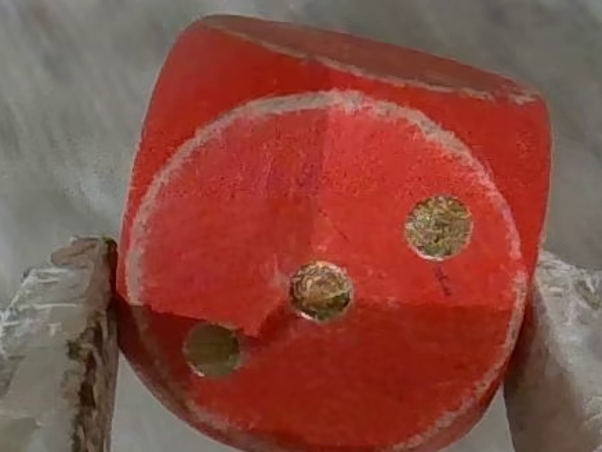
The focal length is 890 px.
Question: In this picture, how far from the camera is the spot at pixel (62, 80)?
a. 8 cm
b. 15 cm
c. 60 cm
d. 30 cm
Answer: b. 15 cm

Question: Distance of the spot at pixel (108, 191) from camera < 9 cm?
a. Yes
b. No
Answer: b. No

Question: Find the depth of the spot at pixel (122, 143).
a. 11 cm
b. 16 cm
c. 22 cm
Answer: b. 16 cm

Question: The spot at pixel (178, 2) to the spot at pixel (100, 73), how far?
a. 4 cm
b. 2 cm
Answer: b. 2 cm

Question: How far apart, point to point, are the spot at pixel (24, 72) and the spot at pixel (453, 7)?
a. 12 cm
b. 7 cm
Answer: b. 7 cm

Question: What distance is the spot at pixel (24, 72) from the camera at?
a. 6 cm
b. 15 cm
c. 10 cm
Answer: b. 15 cm

Question: How far does the camera sit from the spot at pixel (453, 7)?
a. 41 cm
b. 24 cm
c. 14 cm
Answer: c. 14 cm

